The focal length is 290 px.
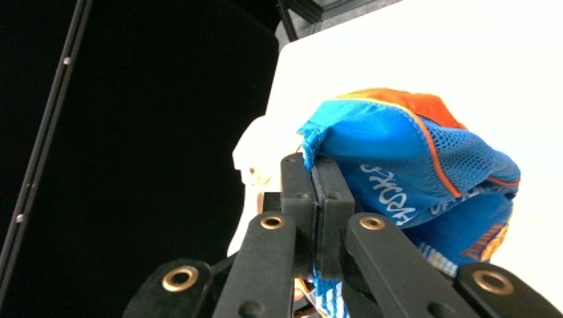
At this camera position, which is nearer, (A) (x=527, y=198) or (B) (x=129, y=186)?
(A) (x=527, y=198)

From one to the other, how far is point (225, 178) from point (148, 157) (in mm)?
368

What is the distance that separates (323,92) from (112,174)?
0.880 metres

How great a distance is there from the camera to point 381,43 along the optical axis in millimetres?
479

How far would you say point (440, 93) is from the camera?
38.5 centimetres

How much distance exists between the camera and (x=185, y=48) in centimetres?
121.3

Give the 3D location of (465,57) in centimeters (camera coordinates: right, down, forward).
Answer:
(23.9, -13.2, 37.2)

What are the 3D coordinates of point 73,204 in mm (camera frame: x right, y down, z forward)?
(-712, 159, 984)

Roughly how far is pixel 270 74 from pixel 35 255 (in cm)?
123.2

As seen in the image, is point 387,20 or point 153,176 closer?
point 387,20

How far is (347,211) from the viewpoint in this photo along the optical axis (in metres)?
0.079

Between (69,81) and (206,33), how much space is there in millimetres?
579

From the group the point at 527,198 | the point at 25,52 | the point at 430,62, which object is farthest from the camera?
the point at 25,52

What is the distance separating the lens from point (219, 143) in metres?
1.355

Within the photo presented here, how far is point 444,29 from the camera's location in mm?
401

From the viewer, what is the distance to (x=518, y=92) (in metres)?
0.319

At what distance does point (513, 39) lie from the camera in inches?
13.19

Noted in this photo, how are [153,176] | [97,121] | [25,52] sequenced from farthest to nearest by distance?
[153,176] → [97,121] → [25,52]

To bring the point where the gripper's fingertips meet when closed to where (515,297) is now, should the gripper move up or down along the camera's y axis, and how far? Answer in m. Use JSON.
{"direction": "down", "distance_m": 0.018}

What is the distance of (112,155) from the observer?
1.052 meters

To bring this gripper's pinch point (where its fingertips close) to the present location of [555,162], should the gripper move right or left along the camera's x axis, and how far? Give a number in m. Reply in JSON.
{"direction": "right", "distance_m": 0.263}

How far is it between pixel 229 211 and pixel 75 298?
26.08 inches

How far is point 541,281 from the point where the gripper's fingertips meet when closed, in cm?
30.9

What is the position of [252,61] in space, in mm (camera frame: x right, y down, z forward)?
(-143, -496, 1471)

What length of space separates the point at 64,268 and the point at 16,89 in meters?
0.600

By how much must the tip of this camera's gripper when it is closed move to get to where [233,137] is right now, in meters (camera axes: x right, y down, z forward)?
(-0.241, -0.111, 1.290)

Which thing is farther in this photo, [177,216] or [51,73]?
[177,216]
